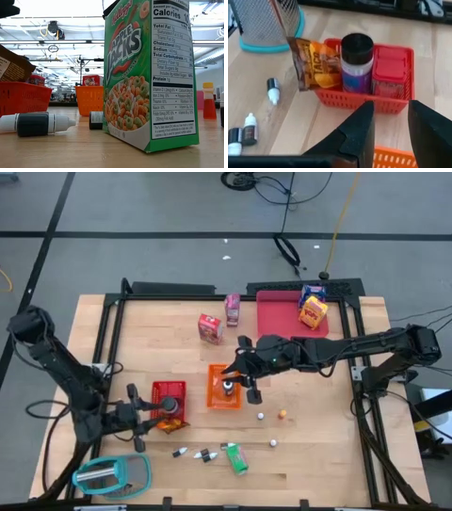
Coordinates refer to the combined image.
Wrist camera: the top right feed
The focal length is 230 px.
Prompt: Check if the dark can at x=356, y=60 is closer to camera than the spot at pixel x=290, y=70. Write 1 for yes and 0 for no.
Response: 1

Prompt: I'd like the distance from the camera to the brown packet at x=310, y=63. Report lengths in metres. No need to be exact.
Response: Its depth is about 0.32 metres.

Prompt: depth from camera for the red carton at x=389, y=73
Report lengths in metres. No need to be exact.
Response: The camera is 0.31 metres from the red carton at x=389, y=73.

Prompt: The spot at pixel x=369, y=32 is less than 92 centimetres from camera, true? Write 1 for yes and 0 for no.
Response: 1

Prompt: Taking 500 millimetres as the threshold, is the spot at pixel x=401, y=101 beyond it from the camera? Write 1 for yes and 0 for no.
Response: 0

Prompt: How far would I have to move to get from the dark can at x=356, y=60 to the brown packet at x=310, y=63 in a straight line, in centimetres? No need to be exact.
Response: 7 centimetres

